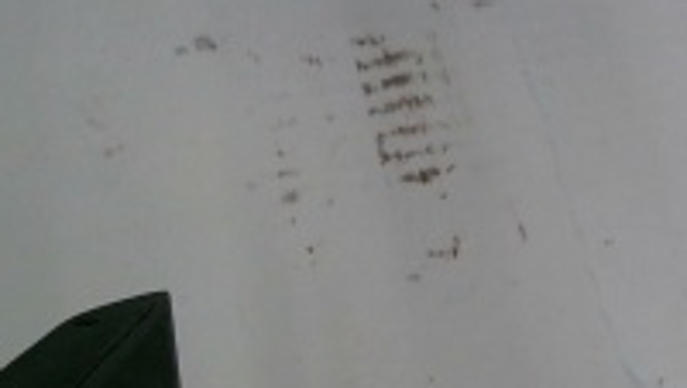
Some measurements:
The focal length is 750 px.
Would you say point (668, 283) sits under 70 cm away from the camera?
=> yes
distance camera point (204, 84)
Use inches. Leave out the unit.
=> 12.4
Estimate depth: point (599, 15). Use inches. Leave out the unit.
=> 14.1
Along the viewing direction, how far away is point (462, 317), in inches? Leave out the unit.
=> 11.3
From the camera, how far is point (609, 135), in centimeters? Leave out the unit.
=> 33.2
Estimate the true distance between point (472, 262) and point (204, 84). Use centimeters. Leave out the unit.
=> 12.9
